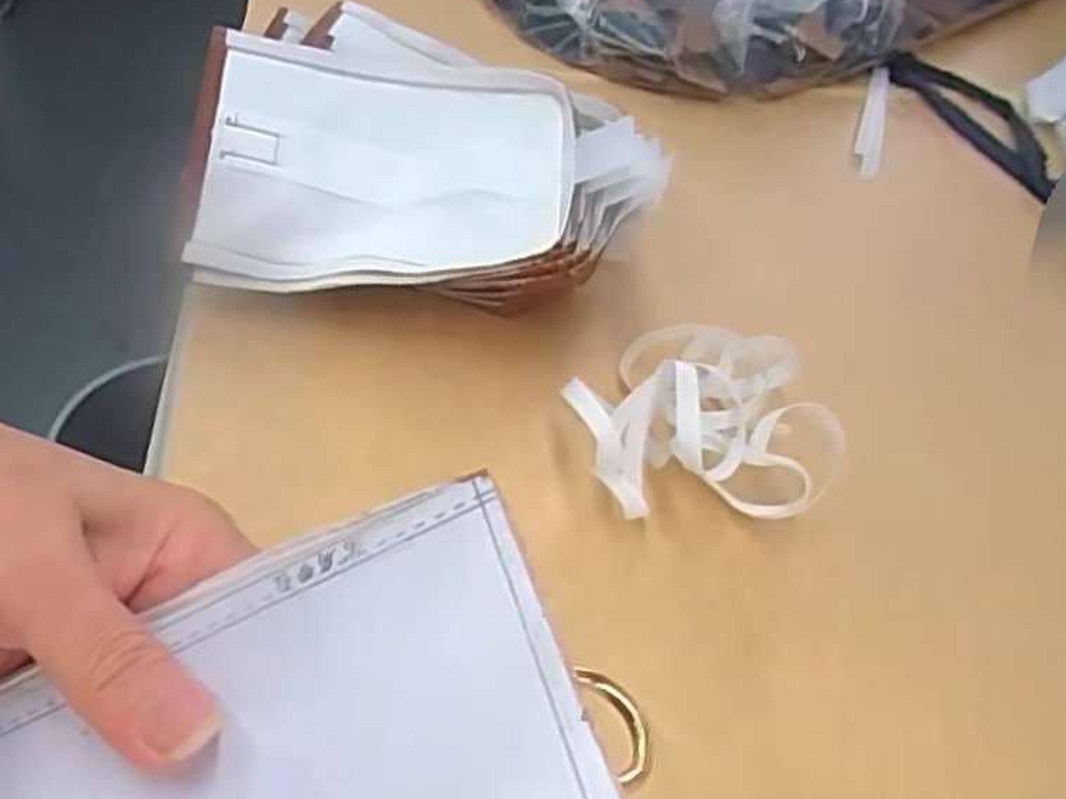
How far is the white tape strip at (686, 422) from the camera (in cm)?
41.6
